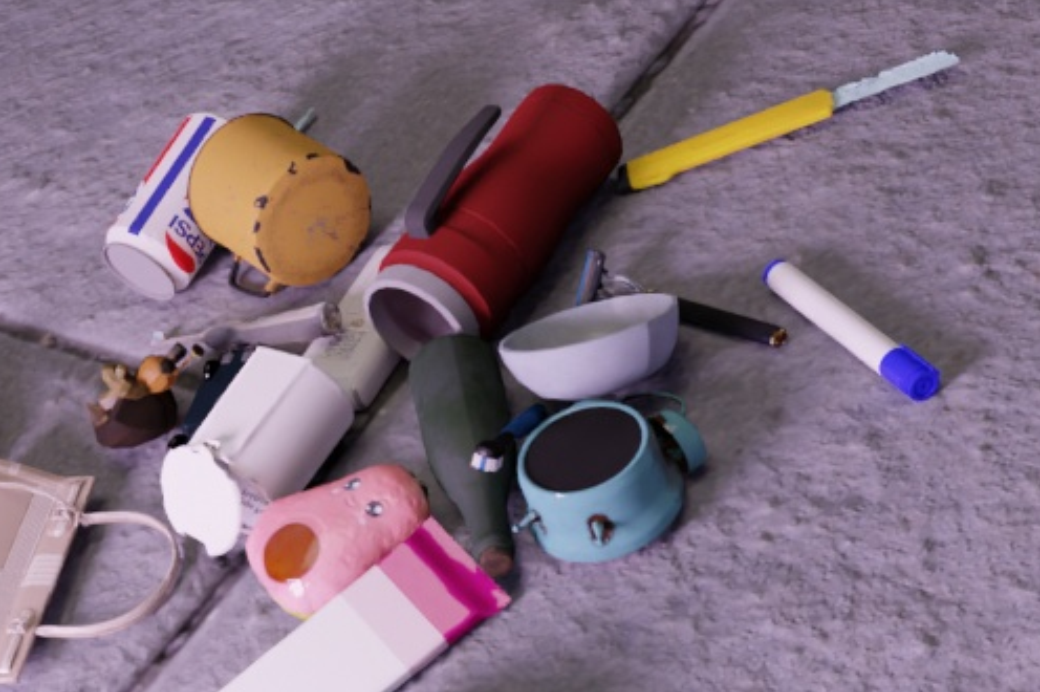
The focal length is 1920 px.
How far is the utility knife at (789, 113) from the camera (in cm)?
123.6
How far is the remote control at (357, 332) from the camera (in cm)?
126.5
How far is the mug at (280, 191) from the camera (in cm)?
135.1
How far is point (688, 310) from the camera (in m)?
1.140
